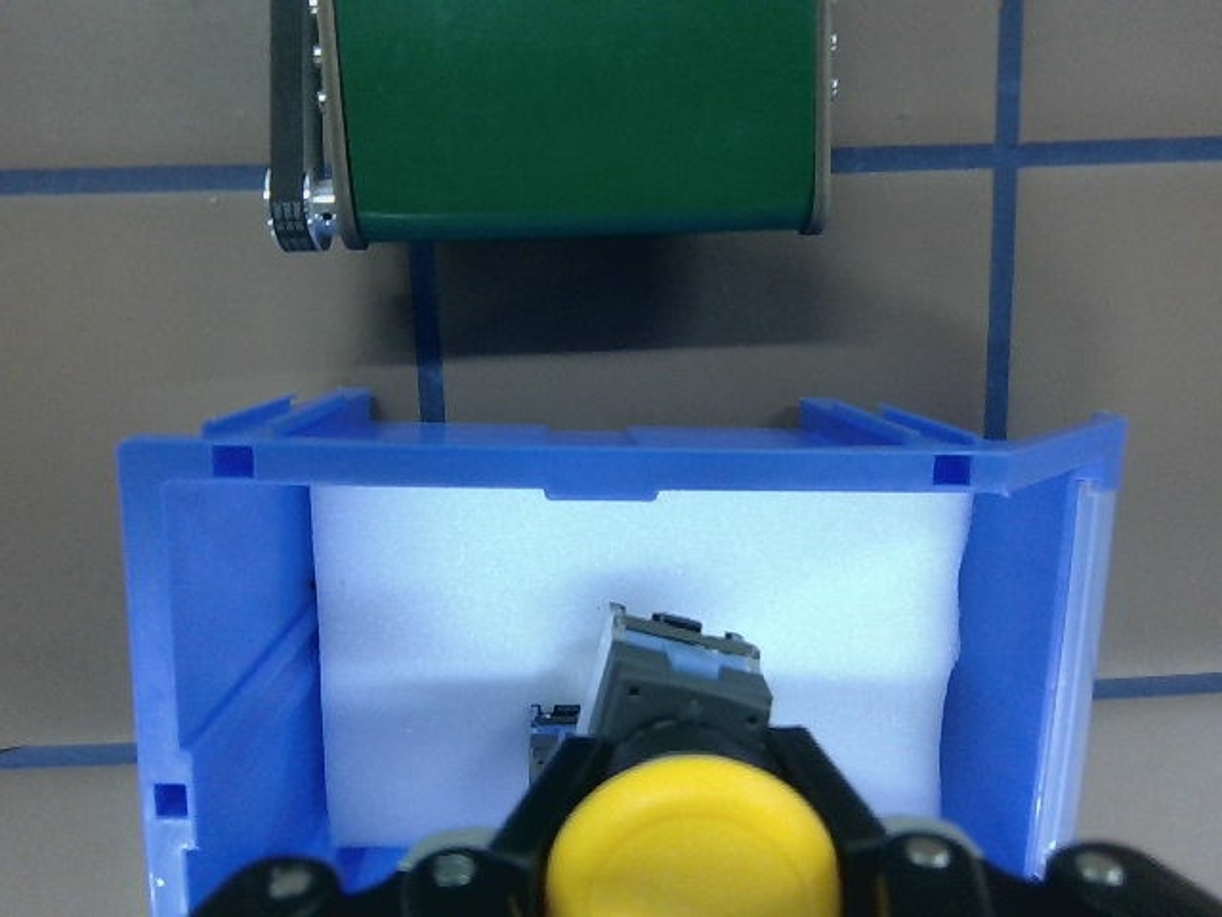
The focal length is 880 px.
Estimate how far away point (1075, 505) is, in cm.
29.3
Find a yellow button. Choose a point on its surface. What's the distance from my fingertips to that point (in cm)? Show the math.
Where the fingertips would meet: at (682, 784), depth ≈ 16.0 cm
Yellow button: at (690, 835), depth ≈ 11.4 cm
Forward = object depth − fingertip depth = 11.4 − 16.0 = -4.6 cm
Right of the fingertips ≈ -0.2 cm
Down from the fingertips ≈ -1.0 cm
Total distance = √(forward² + right² + down²) = √((-4.6)² + (-0.2)² + (-1.0)²) = 4.7 cm
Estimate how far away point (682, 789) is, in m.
0.118
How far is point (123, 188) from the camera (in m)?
0.343
